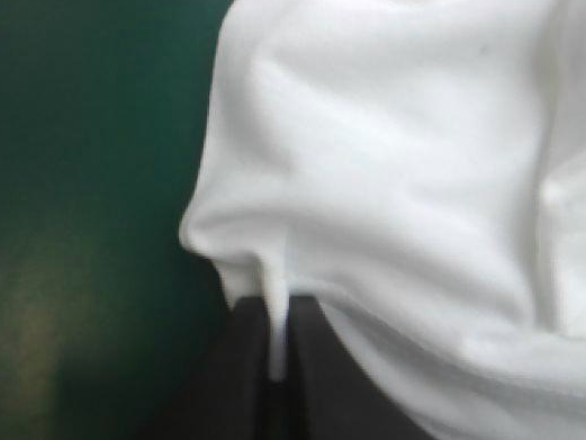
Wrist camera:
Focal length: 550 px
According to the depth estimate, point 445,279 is 11.8 centimetres from the camera.
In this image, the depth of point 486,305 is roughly 11.9 centimetres.
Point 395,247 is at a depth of 11.8 centimetres.
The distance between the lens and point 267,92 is 12.2 centimetres.
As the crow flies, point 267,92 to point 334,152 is 2.0 centimetres.
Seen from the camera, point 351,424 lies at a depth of 7.3 centimetres.
